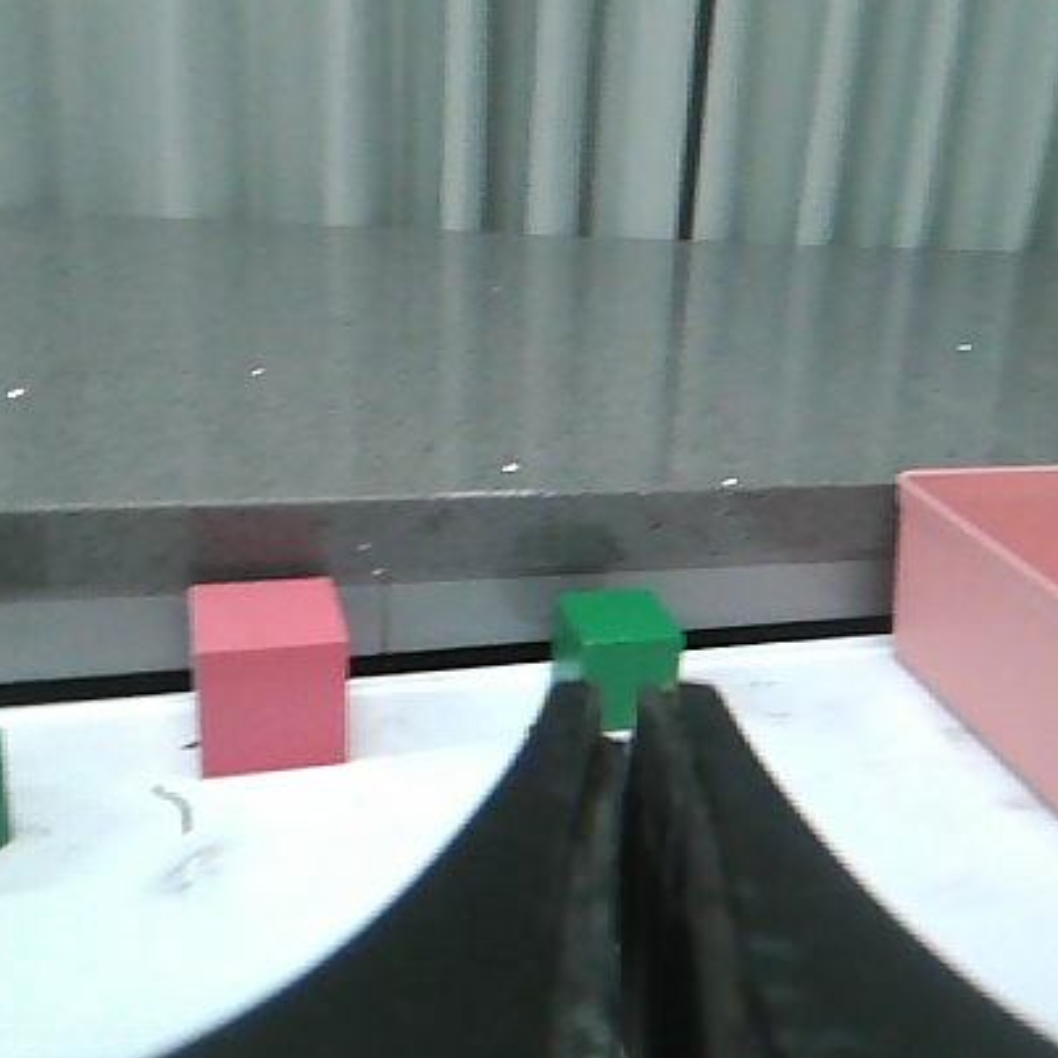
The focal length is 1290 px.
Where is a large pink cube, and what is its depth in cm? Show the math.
Pixel: (272, 651)
Opposite edges: (265, 583), (279, 766)
Apparent size = √((279 - 265)² + (766 - 583)²) = 184 px
Physical size ≈ 7.9 cm
Depth = focal length × physical size / apparent size = 1290 × 7.9 / 184 = 55.4 cm
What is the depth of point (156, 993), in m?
0.43
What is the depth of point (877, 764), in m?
0.59
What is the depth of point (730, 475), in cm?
66.1
